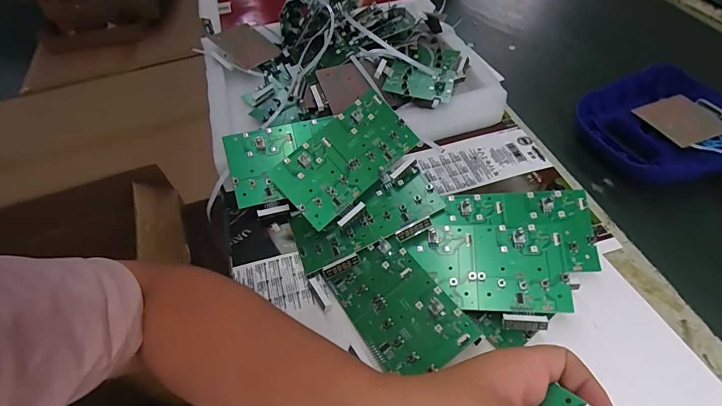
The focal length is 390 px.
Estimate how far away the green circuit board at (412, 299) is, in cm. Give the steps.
Opposite edges: (363, 249), (441, 368)
Actual size ~ 12.2 cm
Size in the image = sqrt((441 - 363)**2 + (368 - 249)**2) = 142 px
Distance = focal length * actual size / size in the image = 390 * 12.2 / 142 = 33.5 cm
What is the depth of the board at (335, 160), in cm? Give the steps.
Opposite edges: (292, 205), (396, 114)
Actual size ~ 14.6 cm
Size in the image = sqrt((396 - 292)**2 + (205 - 114)**2) = 138 px
Distance = focal length * actual size / size in the image = 390 * 14.6 / 138 = 41.3 cm
